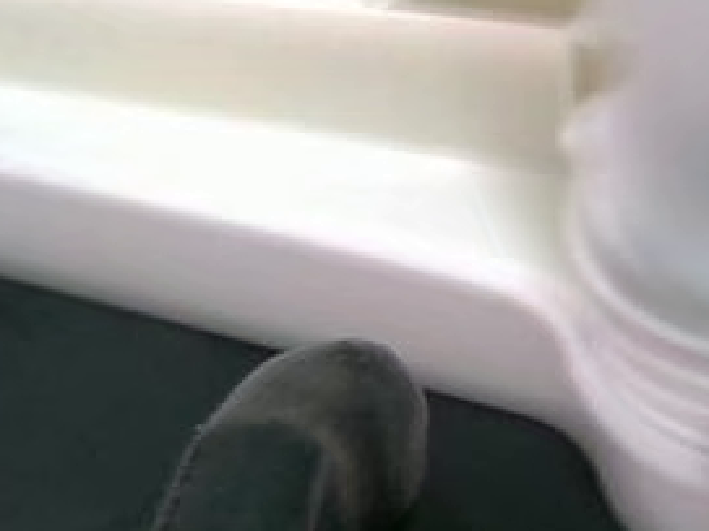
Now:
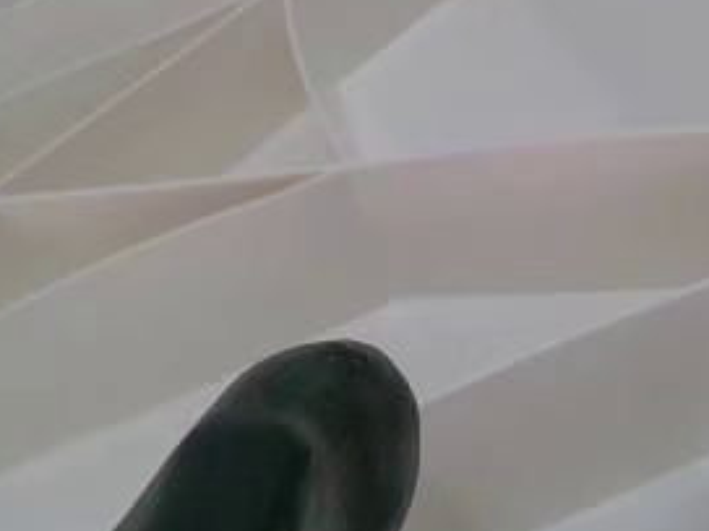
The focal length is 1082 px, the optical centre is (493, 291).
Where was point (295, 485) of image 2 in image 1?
on the gripper
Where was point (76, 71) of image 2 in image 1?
out of view
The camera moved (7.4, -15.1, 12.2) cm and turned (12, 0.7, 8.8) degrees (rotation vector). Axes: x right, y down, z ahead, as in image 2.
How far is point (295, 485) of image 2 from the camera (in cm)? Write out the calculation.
Same point in image 1: it moves with the camera, so can't triangulate
Depth ≈ 7.0 cm
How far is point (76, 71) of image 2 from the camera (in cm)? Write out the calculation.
Same point in image 1: out of view, so can't triangulate
Depth ≈ 24.3 cm
